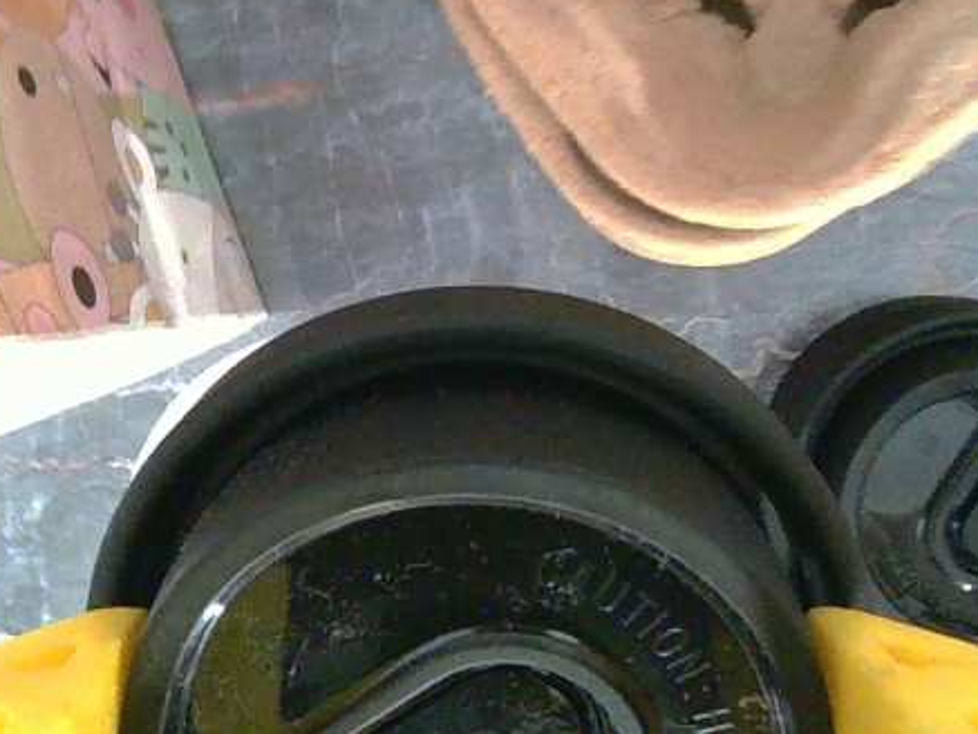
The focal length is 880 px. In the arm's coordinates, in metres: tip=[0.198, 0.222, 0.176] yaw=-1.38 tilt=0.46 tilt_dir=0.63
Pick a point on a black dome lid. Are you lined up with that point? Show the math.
Black dome lid: pixel (471, 535)
Going straight down, the gripper lands at: (482, 652)
Gap right in the image ≈ 0.002 m
Gap up in the image ≈ 0.016 m
Image right, in the arm's axes = (cos(yaw), sin(yaw)) = (cos(-1.38), sin(-1.38)) = (0.190, -0.982)
Image up, in the arm's axes = (-sin(yaw), cos(yaw)) = (0.982, 0.190)
Move = gap right × image right + gap up × image up = 0.002 × (0.190, -0.982) + 0.016 × (0.982, 0.190) = (0.016, 0.001) m
New position = tip + move = (0.198, 0.222) + (0.016, 0.001) = (0.214, 0.223) m
Length of the move = √(0.016² + 0.001²) = 0.016 m
Lined up (within 0.02 m)? 0.016 < 0.02, so yes
